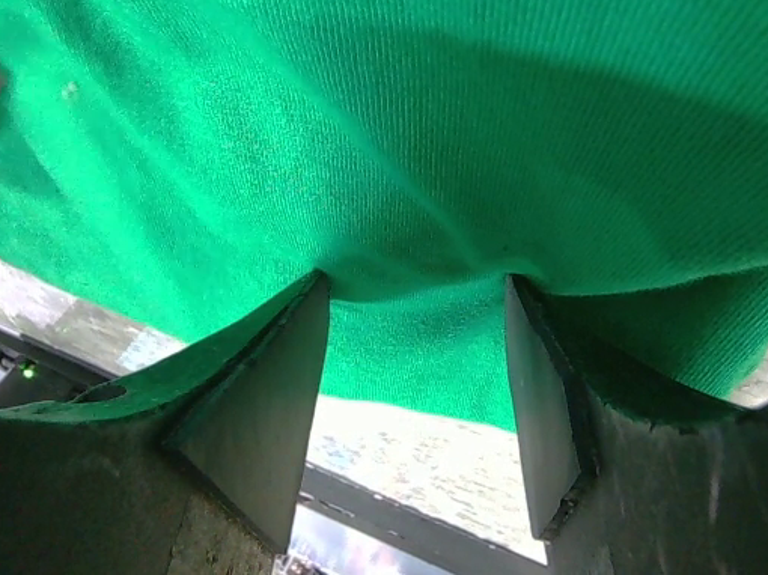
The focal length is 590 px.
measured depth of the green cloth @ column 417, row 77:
10 centimeters
